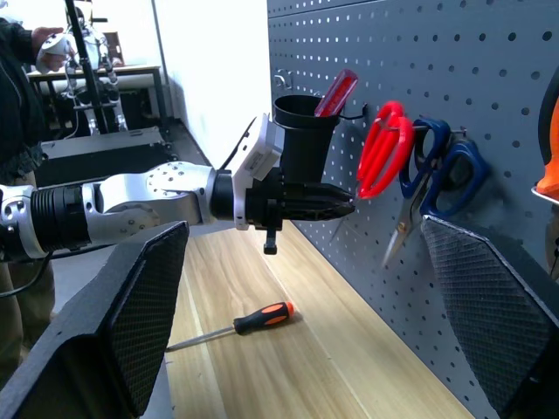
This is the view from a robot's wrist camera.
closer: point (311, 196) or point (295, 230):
point (311, 196)
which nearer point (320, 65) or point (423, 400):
point (423, 400)
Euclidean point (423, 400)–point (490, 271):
0.372 m
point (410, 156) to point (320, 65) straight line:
0.239 m
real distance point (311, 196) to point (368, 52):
0.181 m
